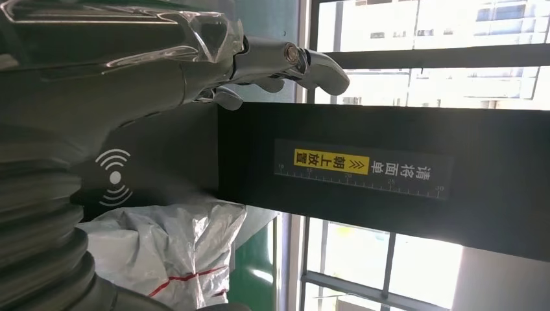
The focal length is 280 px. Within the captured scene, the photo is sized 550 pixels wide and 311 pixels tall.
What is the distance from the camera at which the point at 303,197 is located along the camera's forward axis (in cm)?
35.9

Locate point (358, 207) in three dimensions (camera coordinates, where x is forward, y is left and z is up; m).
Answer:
(0.330, -0.099, -0.059)

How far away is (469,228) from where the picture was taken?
11.16 inches

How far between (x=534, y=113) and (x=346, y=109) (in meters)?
0.168

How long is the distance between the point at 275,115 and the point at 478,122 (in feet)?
0.715

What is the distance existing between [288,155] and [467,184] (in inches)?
7.69

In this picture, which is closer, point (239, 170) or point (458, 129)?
point (458, 129)

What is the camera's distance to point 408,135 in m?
0.297

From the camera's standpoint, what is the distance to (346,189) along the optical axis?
334 millimetres

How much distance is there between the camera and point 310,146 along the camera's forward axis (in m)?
0.346

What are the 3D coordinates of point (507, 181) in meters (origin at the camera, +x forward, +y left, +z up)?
(0.265, -0.222, -0.023)

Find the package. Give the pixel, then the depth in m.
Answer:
(172, 253), 0.250 m

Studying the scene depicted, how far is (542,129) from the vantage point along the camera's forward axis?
0.817ft

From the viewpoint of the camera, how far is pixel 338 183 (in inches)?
13.25

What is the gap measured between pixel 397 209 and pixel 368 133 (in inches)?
3.55

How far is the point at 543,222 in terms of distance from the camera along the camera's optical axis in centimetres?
25.7
